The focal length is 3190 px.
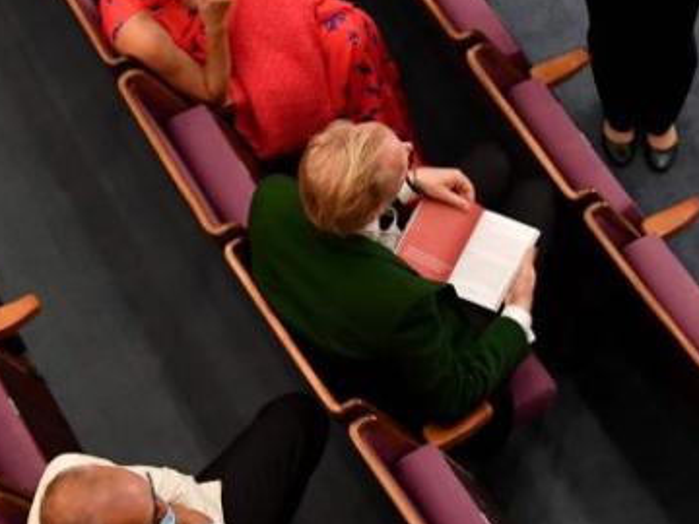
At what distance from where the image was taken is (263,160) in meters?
4.67

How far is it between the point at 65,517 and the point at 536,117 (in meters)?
1.46

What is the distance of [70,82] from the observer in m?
5.64

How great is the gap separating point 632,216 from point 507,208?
175 millimetres

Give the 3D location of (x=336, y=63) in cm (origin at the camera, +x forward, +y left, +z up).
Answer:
(443, 2, 28)

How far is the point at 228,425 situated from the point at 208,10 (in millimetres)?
885

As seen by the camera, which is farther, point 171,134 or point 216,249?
point 216,249

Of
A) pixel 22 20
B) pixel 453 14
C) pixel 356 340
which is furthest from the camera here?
pixel 22 20

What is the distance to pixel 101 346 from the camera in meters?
5.12

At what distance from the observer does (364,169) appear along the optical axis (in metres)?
3.70

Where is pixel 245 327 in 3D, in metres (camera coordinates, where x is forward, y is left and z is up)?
(5.18, 0.17, -0.11)

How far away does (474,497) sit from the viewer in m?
4.13

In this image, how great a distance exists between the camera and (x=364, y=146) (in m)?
3.72

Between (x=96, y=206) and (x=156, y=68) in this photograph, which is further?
(x=96, y=206)

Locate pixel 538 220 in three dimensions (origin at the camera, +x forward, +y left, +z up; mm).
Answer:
(4416, -261, 58)

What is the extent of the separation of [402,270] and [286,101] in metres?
0.61

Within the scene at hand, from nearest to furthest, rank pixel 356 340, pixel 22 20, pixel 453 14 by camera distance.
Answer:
pixel 356 340
pixel 453 14
pixel 22 20

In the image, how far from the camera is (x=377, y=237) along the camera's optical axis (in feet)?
13.5

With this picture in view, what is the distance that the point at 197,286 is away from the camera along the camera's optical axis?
5.25 metres

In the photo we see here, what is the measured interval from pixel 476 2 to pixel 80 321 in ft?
2.95

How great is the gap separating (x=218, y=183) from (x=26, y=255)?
98 cm

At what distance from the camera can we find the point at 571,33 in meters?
5.64

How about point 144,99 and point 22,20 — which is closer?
point 144,99
